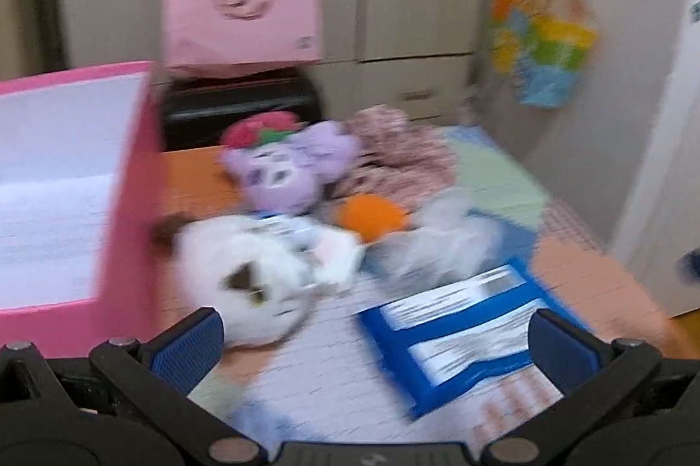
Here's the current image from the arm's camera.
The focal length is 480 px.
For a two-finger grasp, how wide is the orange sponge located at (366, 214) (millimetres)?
41 millimetres.
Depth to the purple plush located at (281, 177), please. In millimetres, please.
358 millimetres.
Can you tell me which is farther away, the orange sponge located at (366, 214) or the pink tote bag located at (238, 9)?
The pink tote bag.
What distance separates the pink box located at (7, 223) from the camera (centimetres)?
32.6 centimetres.
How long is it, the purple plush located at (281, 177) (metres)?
0.095 metres.
